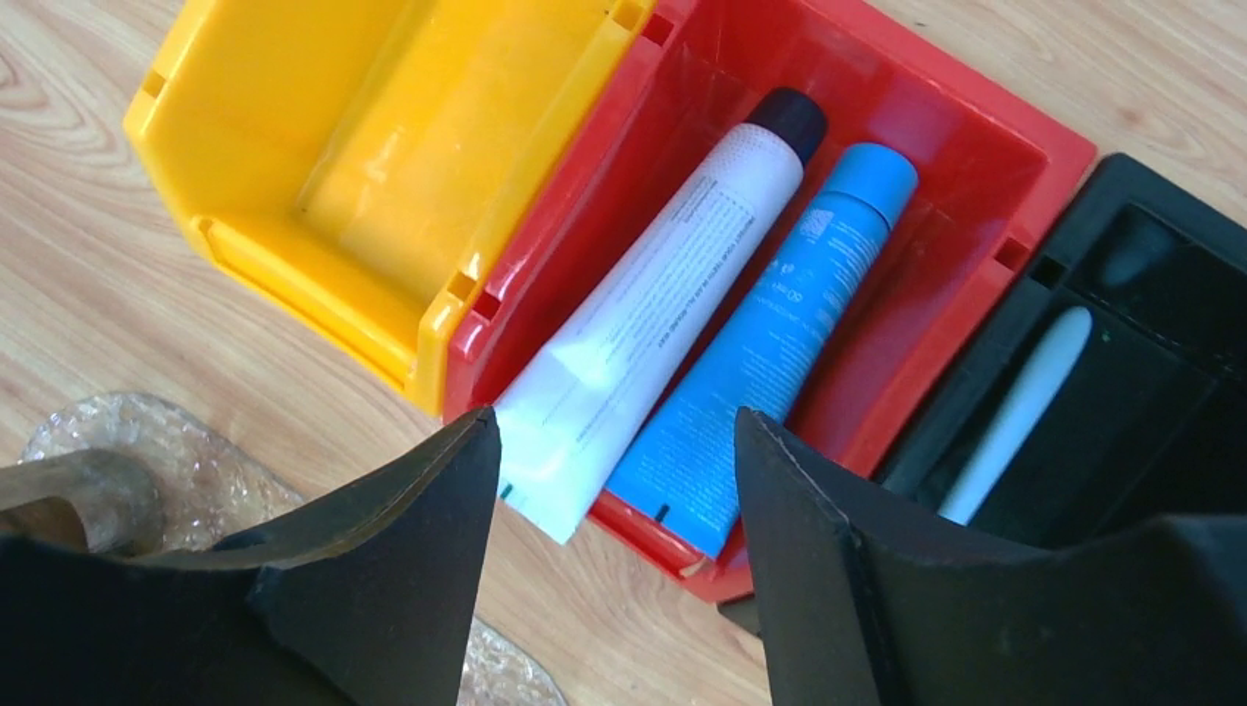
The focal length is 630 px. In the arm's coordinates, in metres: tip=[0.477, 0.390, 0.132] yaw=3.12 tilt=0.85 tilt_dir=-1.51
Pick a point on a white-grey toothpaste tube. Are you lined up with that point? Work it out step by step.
White-grey toothpaste tube: at (574, 408)
Going straight down, the gripper lands at: (617, 399)
Gap right in the image: about -0.015 m
Gap up in the image: about -0.002 m
Image right, in the arm's axes = (cos(yaw), sin(yaw)) = (cos(3.12), sin(3.12)) = (-1.000, 0.022)
Image up, in the arm's axes = (-sin(yaw), cos(yaw)) = (-0.022, -1.000)
Move = gap right * image right + gap up * image up = -0.015 * (-1.000, 0.022) + (-0.002) * (-0.022, -1.000) = (0.015, 0.002) m
New position = tip + move = (0.477, 0.390) + (0.015, 0.002) = (0.492, 0.392) m
Distance to move = sqrt(0.015^2 + 0.002^2) = 0.015 m
Lined up (within 0.02 m)? 0.015 < 0.02, so yes
